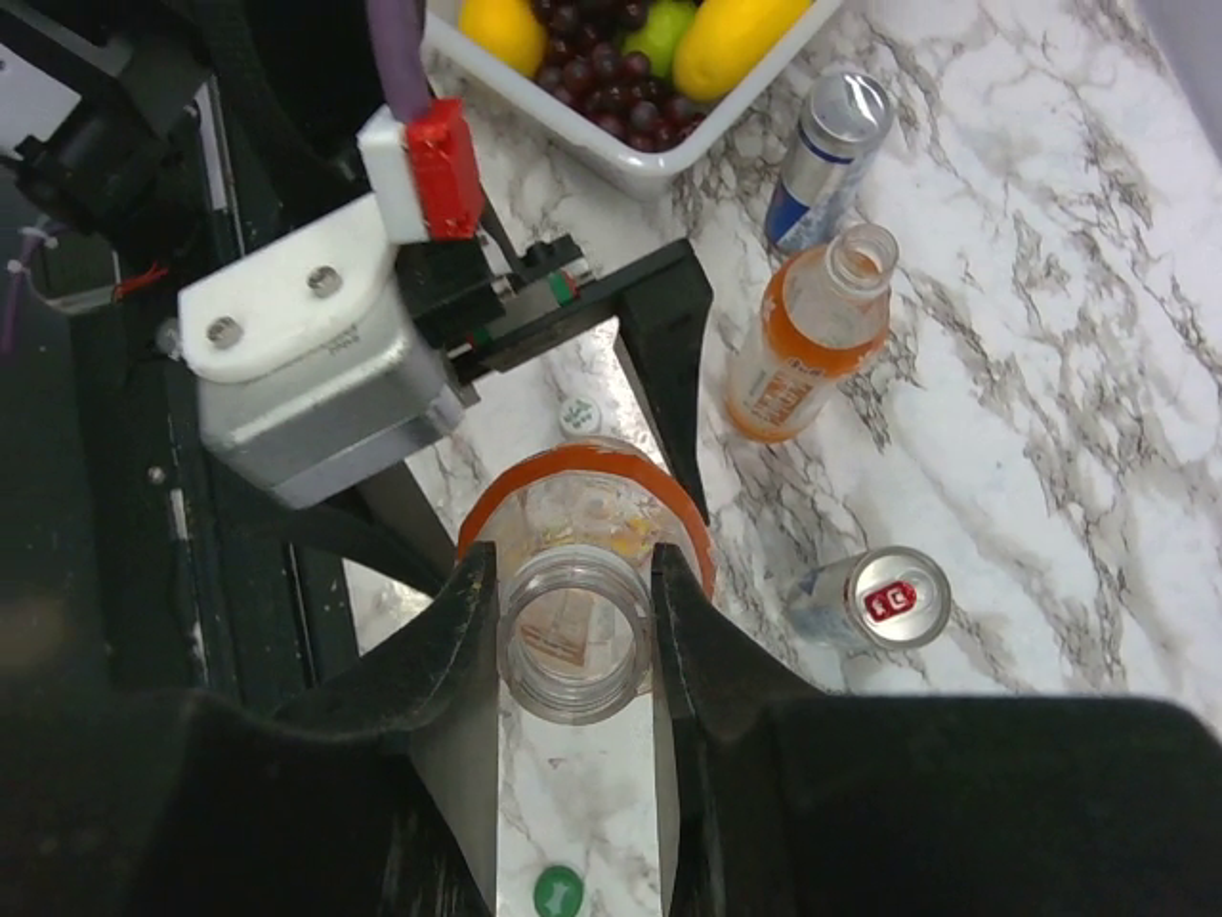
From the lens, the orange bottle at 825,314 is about 341 millimeters away.
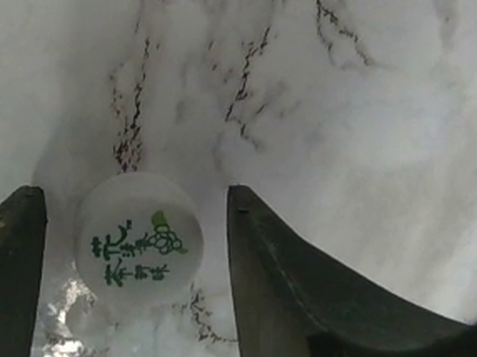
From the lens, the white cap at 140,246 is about 144 millimeters away.
